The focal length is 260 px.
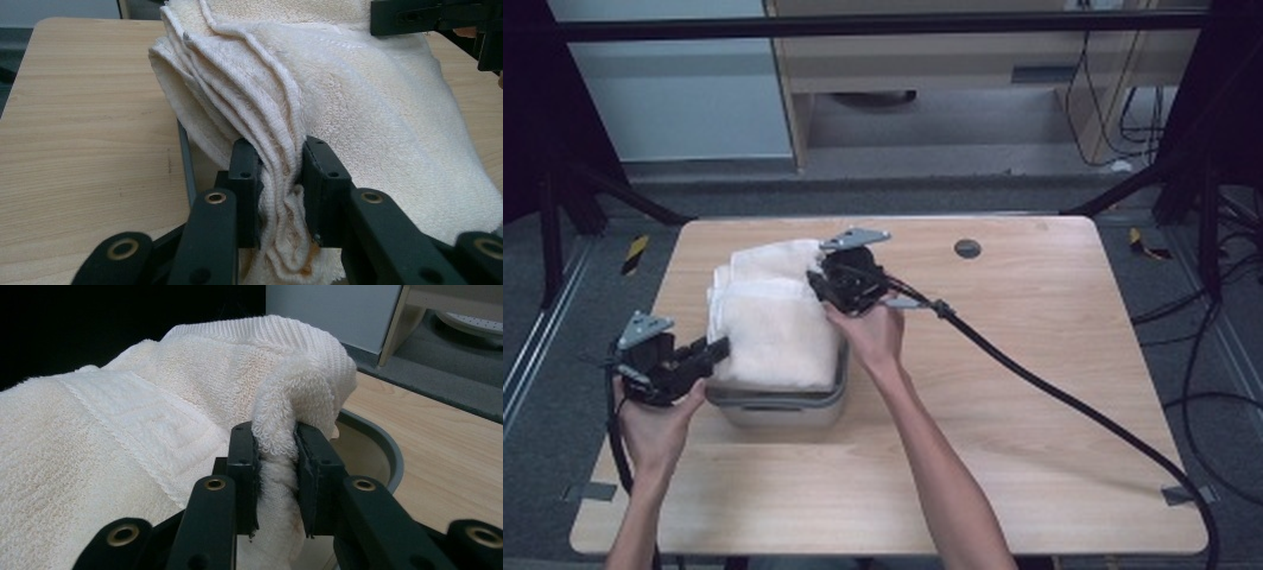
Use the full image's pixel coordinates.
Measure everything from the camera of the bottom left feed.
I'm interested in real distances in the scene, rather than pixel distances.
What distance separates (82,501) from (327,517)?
8.1 centimetres

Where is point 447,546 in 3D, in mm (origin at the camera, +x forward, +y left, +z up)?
(57, -44, -26)

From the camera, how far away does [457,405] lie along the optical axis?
1107 mm

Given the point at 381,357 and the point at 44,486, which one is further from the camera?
the point at 381,357

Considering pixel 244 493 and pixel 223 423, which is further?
pixel 223 423

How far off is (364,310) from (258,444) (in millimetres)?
1311

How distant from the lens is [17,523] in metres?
0.084

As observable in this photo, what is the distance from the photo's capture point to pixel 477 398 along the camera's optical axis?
43.98 inches

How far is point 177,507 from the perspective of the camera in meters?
0.084

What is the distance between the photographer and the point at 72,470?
93 mm

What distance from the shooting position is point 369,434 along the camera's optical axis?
191mm

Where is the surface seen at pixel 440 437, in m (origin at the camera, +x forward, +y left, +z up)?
(0.286, -0.212, -0.012)

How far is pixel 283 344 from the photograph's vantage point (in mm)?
111

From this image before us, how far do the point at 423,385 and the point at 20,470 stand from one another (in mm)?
1437

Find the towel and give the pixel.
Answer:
(148, 427)

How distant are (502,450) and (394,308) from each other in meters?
1.057

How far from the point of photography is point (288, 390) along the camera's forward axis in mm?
93

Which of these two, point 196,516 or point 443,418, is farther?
point 443,418
